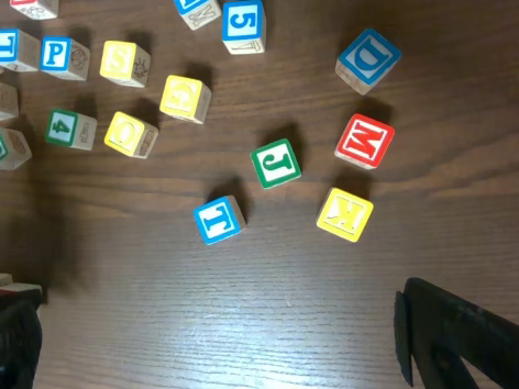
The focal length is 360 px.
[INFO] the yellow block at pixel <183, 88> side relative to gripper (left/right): Left.
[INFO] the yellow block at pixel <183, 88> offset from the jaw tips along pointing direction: 9in.
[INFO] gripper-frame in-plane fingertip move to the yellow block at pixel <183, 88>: Left 1in / up 1in.
